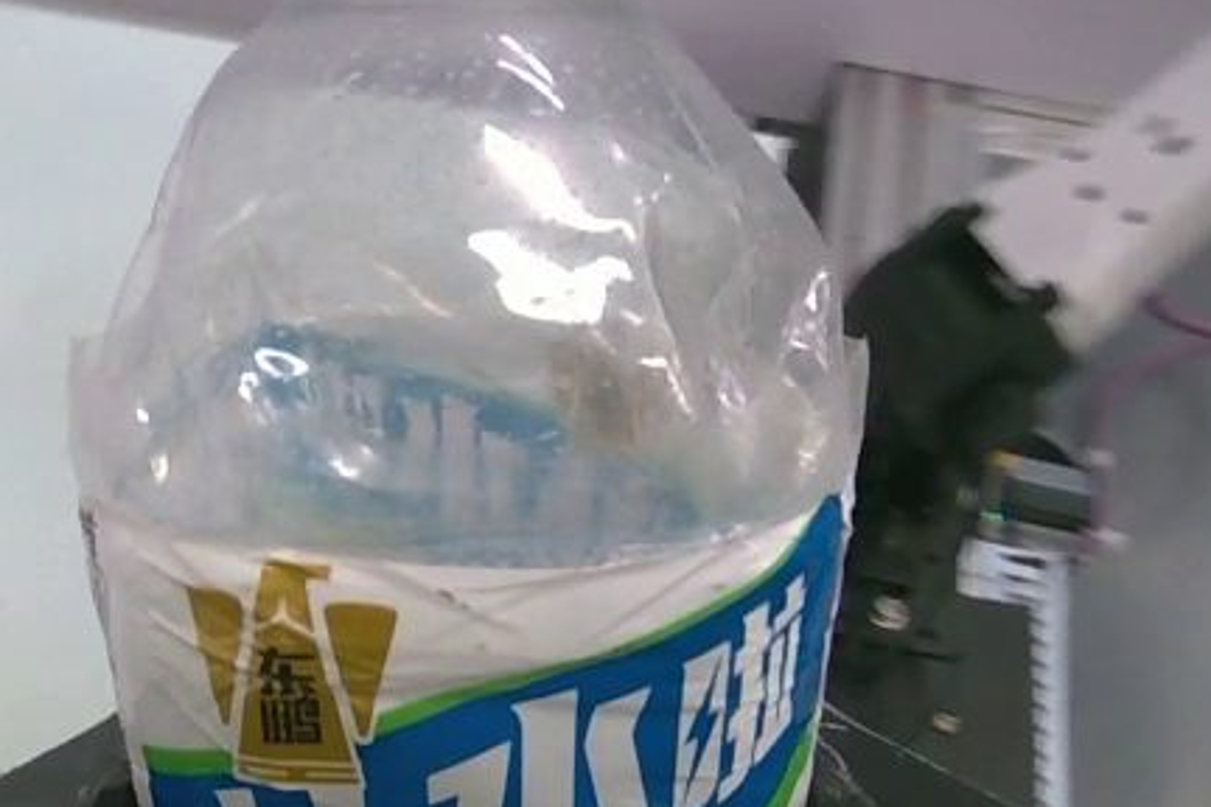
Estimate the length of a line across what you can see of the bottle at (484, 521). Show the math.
Physical size ≈ 6.0 cm
Opposite edges: (85, 521), (845, 521)
Apparent size = 845 - 85 = 760 px
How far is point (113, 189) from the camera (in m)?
0.639
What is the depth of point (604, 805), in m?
0.083
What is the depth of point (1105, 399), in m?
0.583
